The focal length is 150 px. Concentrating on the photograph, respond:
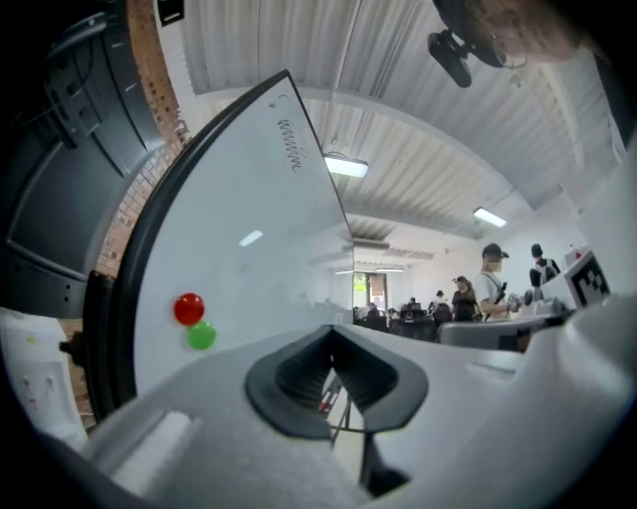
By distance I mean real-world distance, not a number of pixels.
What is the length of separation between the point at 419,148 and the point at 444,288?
327.4cm

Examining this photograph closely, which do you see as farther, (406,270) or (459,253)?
(406,270)

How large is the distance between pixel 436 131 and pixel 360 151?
786 millimetres

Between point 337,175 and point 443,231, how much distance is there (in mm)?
2251

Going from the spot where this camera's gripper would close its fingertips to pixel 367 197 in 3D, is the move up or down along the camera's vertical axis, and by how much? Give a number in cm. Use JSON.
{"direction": "up", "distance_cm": 86.7}

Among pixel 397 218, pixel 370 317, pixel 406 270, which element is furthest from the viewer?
pixel 406 270

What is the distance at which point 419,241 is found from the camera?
3.09 meters

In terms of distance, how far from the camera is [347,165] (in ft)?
4.02

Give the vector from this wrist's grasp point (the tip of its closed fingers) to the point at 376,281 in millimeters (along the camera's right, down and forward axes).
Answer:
(1478, 738, 3720)

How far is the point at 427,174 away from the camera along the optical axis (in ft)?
5.09

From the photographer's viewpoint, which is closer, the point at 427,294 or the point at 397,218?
the point at 397,218

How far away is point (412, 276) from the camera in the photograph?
13.099 ft

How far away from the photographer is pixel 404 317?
1.26 metres

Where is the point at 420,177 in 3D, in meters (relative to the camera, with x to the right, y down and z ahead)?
(1.283, -0.970, 1.614)

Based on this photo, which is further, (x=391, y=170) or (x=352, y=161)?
(x=391, y=170)

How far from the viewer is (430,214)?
7.344 feet

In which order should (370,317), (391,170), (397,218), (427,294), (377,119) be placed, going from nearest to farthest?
(377,119) < (391,170) < (370,317) < (397,218) < (427,294)

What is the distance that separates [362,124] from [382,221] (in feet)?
4.88

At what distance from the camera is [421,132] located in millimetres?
1096

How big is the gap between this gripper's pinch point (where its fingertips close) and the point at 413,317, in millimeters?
1482

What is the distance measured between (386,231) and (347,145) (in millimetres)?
1911

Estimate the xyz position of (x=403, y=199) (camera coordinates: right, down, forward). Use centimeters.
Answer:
(124.3, -80.1, 202.9)

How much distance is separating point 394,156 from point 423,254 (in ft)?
10.21

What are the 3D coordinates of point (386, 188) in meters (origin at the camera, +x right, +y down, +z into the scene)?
(0.904, -0.884, 1.882)

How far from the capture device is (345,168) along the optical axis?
4.124 feet

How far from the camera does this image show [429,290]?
3.36 m
